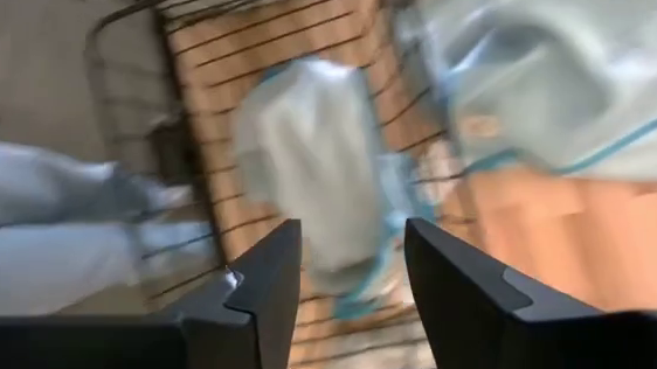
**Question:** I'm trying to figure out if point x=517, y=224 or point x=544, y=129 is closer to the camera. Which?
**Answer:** Point x=544, y=129.

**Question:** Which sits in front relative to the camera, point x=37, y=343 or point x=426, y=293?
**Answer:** Point x=37, y=343.

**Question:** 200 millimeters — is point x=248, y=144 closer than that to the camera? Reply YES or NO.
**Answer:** NO.

